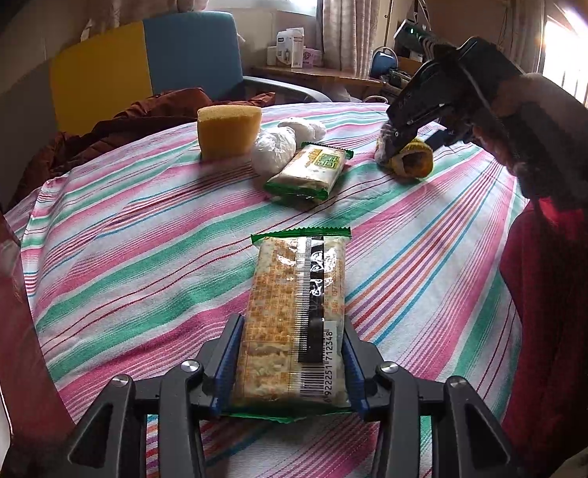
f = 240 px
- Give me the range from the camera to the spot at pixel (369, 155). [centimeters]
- ~29.1 centimeters
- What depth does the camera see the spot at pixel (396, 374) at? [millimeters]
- ~67 millimeters
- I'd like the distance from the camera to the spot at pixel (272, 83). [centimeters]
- ~74.5 centimeters
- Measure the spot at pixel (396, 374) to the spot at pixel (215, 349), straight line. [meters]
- ~0.067 meters
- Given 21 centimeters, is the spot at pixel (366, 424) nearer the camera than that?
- Yes
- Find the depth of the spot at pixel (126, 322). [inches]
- ~4.4 inches
